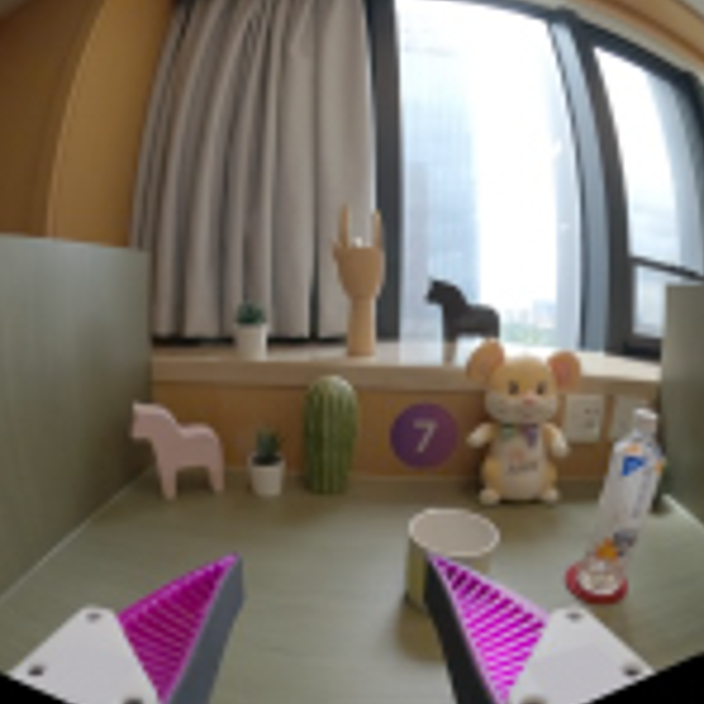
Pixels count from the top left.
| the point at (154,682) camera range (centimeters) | 6.1 |
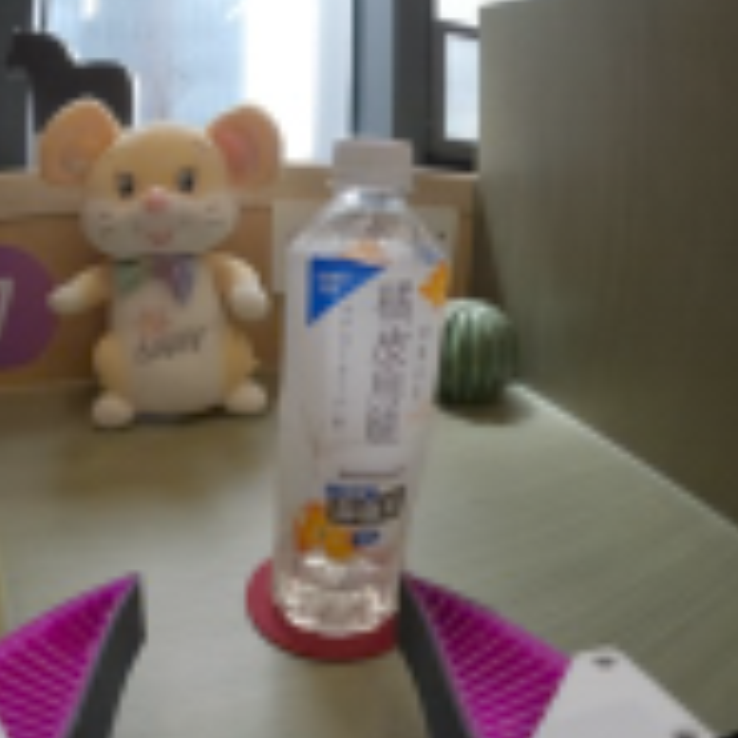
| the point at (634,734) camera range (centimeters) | 7.4 |
